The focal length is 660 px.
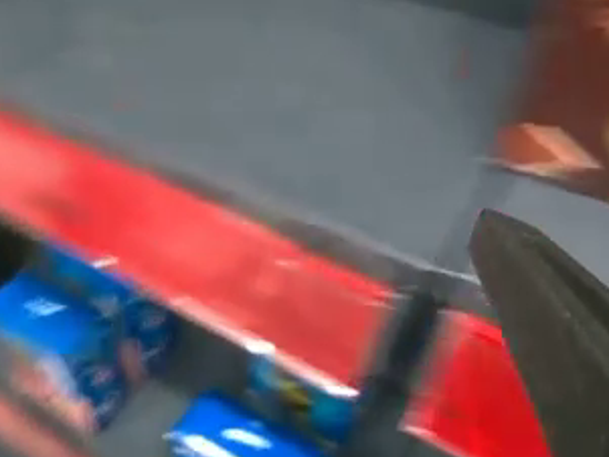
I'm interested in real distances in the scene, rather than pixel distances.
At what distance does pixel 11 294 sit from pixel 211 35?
1.157 ft

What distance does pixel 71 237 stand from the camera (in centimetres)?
24.6

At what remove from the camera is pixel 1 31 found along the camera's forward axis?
0.269 metres

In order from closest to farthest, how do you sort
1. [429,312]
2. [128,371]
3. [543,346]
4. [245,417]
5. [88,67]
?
[543,346]
[429,312]
[88,67]
[245,417]
[128,371]

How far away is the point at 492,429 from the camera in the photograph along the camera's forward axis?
20.4 centimetres

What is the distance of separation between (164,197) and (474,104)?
4.35 inches

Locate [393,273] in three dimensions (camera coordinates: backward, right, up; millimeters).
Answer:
(-200, 25, -13)

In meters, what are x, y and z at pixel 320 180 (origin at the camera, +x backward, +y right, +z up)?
(-0.219, 0.004, 0.015)

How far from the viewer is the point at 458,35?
267 millimetres

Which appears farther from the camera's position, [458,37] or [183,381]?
[183,381]

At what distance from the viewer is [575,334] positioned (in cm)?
9.9

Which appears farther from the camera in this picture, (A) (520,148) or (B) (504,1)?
(B) (504,1)

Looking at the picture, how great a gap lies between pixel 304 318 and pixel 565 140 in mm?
92

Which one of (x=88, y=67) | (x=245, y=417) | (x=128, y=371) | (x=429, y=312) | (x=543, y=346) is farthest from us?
(x=128, y=371)

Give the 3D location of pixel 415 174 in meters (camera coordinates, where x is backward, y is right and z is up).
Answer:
(-0.221, 0.034, 0.017)

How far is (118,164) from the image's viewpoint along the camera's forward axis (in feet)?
0.741

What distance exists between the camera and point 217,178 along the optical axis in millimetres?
220

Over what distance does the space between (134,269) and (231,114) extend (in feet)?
0.218

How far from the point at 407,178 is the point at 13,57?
6.53 inches

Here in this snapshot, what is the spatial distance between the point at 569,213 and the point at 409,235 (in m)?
0.048

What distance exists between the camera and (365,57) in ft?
0.848

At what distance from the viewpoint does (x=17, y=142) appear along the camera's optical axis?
0.242 meters

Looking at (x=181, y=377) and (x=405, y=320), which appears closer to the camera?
(x=405, y=320)
